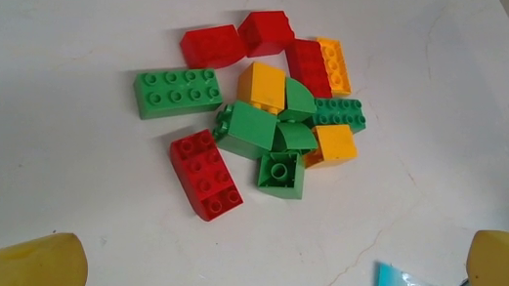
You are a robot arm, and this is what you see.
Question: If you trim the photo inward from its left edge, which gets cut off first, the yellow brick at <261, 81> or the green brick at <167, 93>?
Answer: the green brick

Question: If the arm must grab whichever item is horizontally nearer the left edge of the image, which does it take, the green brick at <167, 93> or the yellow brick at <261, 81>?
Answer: the green brick

